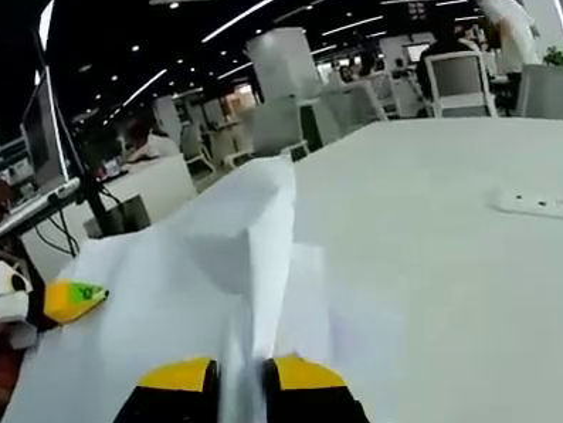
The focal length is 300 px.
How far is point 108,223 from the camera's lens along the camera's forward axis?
668 millimetres

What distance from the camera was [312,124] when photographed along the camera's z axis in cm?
356.6

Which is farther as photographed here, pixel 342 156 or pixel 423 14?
pixel 423 14

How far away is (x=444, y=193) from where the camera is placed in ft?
1.14

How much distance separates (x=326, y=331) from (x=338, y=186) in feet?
1.00

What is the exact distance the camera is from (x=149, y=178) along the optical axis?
5.807 ft

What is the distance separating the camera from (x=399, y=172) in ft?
1.50

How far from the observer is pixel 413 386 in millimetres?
137

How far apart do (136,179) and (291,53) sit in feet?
18.57

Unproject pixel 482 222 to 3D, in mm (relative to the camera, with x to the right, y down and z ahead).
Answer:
(214, 8, 263)

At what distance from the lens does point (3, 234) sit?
348 mm

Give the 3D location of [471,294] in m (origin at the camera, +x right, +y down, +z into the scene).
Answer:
(0.145, 0.059, 0.185)

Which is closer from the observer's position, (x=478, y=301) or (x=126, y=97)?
(x=478, y=301)

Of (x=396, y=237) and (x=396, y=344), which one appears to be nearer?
(x=396, y=344)

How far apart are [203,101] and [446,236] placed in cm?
578.4

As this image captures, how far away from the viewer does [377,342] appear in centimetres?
17.7

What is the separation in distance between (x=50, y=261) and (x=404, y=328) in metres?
1.68

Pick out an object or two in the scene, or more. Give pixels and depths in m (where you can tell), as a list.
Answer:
- white worktop [468, 291]: 0.189 m
- printing papers [196, 264]
